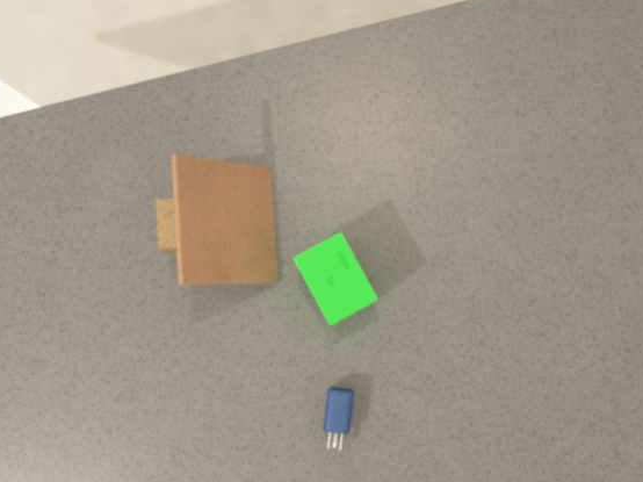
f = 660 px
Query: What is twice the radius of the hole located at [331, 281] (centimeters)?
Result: 1.0 cm
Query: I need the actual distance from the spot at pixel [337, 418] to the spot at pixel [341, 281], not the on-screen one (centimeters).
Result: 14.4 cm
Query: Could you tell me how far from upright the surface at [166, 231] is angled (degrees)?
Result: 90°
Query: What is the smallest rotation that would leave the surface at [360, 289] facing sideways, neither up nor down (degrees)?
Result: 90°
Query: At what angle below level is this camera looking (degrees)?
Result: 82°
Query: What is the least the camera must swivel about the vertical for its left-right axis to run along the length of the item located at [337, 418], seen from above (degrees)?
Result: 83°
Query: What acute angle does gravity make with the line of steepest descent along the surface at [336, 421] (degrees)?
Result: 89°
